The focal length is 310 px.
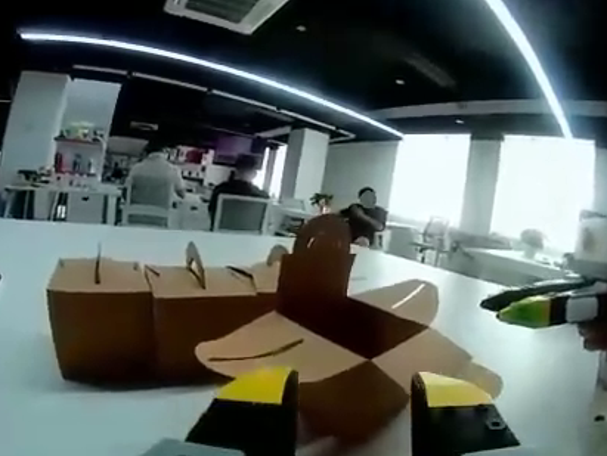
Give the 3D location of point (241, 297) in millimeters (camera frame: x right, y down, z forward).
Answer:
(-56, 60, 266)

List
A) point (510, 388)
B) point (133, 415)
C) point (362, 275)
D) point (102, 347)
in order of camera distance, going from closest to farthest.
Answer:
1. point (133, 415)
2. point (102, 347)
3. point (510, 388)
4. point (362, 275)

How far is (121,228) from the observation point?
89.5cm

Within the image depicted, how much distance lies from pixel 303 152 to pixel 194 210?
115.19 inches

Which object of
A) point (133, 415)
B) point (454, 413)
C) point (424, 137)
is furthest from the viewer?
point (424, 137)

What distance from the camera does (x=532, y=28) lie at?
159.1cm

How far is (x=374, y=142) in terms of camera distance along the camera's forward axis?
5.314 m

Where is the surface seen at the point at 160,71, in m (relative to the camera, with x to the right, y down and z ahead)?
(-2.259, -2.345, 3.954)

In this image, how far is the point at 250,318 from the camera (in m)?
0.274

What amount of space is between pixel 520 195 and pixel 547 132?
99.3cm

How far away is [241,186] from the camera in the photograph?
255.1cm

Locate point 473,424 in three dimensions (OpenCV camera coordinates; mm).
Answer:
(47, 58, 67)

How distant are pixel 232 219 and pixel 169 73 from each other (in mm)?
3140

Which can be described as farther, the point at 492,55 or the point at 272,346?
the point at 492,55

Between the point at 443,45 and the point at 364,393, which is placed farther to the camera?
the point at 443,45

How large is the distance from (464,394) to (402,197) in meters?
5.092

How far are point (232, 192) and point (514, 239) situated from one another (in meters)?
3.511

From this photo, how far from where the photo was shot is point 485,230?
382.5 cm

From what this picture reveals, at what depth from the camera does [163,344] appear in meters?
0.233

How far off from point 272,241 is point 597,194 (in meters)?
4.024

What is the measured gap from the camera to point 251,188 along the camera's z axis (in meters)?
2.582

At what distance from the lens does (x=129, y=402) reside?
19.3cm

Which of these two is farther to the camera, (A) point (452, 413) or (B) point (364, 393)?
(B) point (364, 393)
